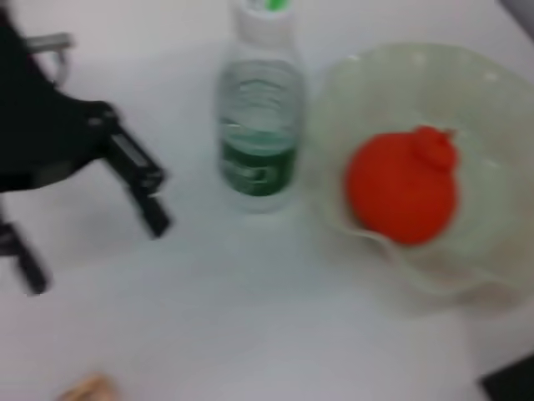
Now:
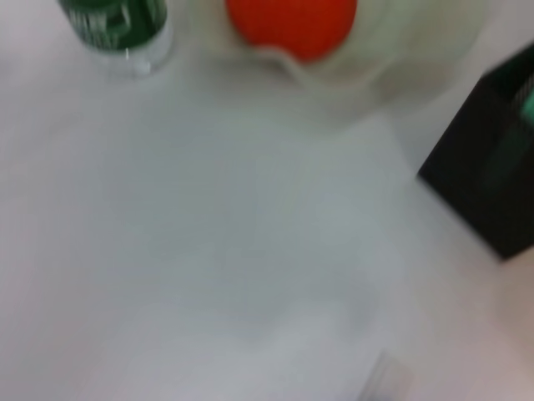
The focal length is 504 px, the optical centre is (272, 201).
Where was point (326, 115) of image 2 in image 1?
[400, 297]
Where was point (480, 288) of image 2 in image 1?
out of view
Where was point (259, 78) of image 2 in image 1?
[350, 245]
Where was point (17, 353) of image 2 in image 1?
out of view
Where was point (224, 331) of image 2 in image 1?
out of view
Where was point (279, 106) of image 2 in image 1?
[361, 275]
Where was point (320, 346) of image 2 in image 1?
out of view
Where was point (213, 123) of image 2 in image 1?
[302, 272]
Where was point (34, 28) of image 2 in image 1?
[180, 148]
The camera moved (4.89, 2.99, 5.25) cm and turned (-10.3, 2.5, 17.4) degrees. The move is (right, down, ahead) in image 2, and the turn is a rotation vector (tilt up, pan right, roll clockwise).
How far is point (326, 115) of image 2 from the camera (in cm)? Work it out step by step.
In image 1: (400, 297)
Lens distortion: small
With the camera's turn undone = (400, 297) rotated by (10.3, -2.5, -17.4) degrees = (385, 168)
Shift in x = 385 - 326 = 59 px
Pixels from centre = 385 - 272 = 113 px
Depth = (focal length * move right - pixels from centre * move ahead) / shift = (504 * 4.89 - 113 * 5.25) / 59 = (2464.56 - 593.25) / 59 = 1871.31 / 59 = 31.7 cm
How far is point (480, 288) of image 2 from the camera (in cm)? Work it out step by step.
In image 1: out of view, so can't triangulate
Estimated depth ≈ 28.2 cm
